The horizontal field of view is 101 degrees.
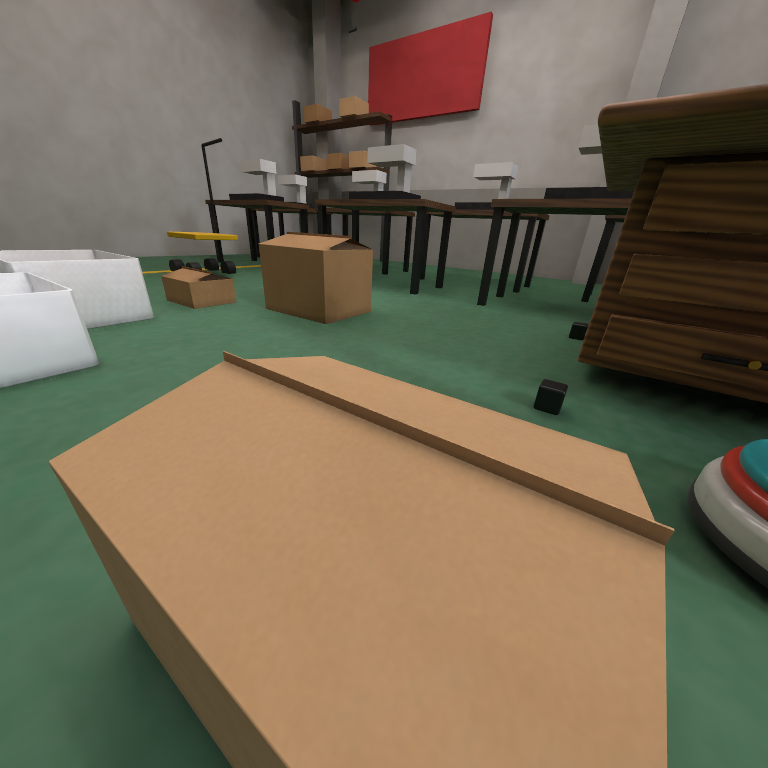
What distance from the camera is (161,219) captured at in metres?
4.70

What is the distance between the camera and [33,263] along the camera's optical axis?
1358 mm

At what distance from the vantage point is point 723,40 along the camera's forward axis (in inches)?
130.62

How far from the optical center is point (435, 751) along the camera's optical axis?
0.15m

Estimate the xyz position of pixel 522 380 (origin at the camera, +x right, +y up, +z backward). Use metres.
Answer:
(0.561, 0.014, -1.275)

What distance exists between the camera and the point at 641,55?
11.062ft

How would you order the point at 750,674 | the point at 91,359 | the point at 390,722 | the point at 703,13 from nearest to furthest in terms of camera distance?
the point at 390,722
the point at 750,674
the point at 91,359
the point at 703,13

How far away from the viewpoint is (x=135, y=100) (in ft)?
13.48

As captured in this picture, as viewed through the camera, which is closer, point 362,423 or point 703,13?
point 362,423

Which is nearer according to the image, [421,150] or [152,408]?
[152,408]

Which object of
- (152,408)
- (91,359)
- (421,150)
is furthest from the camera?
(421,150)

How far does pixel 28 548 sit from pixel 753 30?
252.25 inches

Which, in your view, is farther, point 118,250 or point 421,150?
point 421,150

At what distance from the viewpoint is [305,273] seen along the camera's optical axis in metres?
1.82

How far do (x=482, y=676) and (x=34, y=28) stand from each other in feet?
20.53

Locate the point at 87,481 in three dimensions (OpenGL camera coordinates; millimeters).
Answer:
(-277, -91, -294)

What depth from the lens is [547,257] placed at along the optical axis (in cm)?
477.9

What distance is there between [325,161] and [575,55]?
3.98 metres

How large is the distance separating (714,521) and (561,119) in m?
5.55

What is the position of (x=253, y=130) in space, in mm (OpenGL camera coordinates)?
(-2248, 4367, -5426)

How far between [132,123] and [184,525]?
6.14 m

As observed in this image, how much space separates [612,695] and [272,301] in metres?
2.21

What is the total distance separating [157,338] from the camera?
150.0cm
